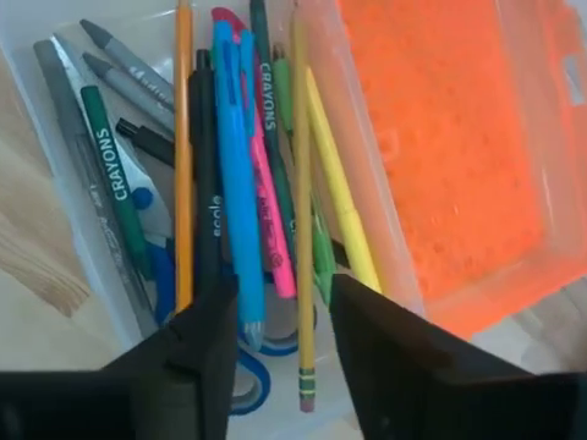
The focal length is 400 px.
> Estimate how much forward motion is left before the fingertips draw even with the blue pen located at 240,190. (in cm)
Roughly 7.5 cm.
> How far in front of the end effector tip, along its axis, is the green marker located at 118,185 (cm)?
The green marker located at 118,185: 7.1 cm.
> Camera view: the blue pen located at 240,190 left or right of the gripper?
Going by the photo, left.
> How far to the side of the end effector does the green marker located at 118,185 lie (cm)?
From here, 6.7 cm left.
